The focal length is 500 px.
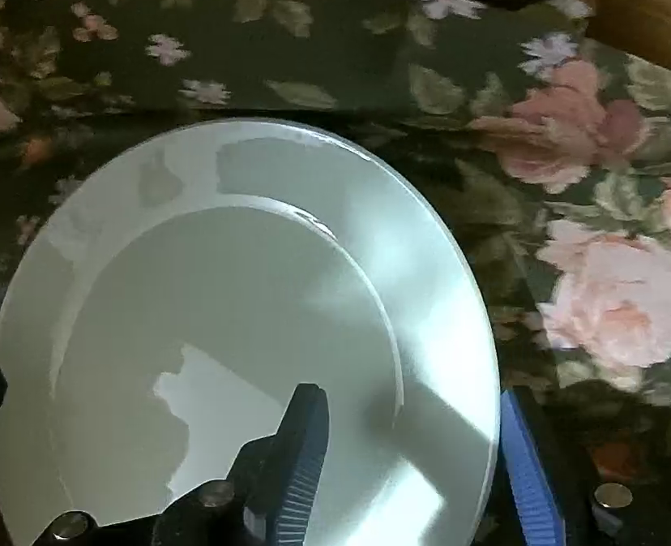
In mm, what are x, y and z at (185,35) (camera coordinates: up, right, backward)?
(63, -42, -120)

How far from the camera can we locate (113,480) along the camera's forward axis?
15.0 cm

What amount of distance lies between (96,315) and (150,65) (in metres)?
0.093

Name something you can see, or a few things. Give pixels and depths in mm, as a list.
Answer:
- mint plate (229,358): 153 mm
- floral cloth (618,261): 138 mm

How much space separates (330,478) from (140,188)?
0.118m

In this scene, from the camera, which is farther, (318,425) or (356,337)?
(356,337)

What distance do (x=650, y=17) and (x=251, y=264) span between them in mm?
177

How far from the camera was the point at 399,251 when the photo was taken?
13.8 cm

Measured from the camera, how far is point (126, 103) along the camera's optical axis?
15.3 cm

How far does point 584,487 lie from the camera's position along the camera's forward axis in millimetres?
74

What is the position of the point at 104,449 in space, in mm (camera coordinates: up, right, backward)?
(-61, -83, -155)

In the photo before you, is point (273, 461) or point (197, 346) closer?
point (273, 461)

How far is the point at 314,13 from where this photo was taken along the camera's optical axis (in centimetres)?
11.0

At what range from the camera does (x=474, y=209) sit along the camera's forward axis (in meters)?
0.153

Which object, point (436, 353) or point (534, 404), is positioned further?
point (436, 353)

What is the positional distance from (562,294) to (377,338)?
56 mm

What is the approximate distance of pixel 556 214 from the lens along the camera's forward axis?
0.490ft

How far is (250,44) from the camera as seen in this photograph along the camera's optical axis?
0.393ft
